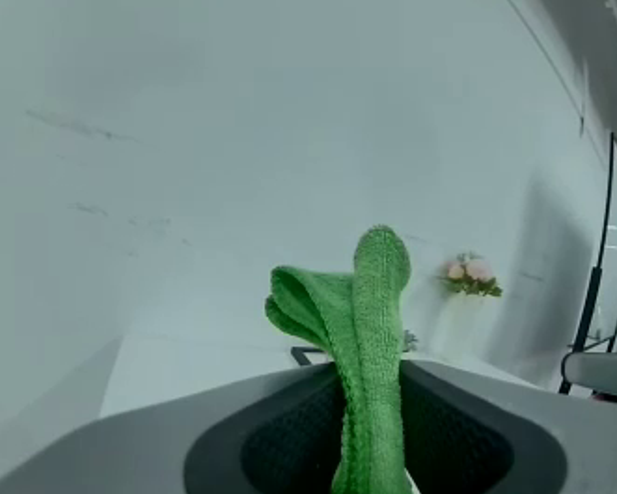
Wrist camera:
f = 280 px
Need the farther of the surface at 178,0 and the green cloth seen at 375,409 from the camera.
The surface at 178,0
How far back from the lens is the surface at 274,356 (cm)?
55.1 cm
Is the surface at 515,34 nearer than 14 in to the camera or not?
No
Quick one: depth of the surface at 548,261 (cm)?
109.9 cm
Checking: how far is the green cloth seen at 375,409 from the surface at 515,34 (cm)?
142.9 cm
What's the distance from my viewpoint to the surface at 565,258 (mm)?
1212 mm
